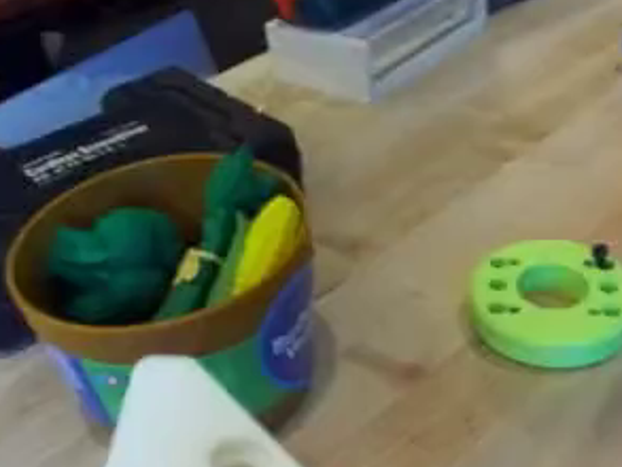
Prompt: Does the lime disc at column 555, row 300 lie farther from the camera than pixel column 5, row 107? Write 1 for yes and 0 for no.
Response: 0

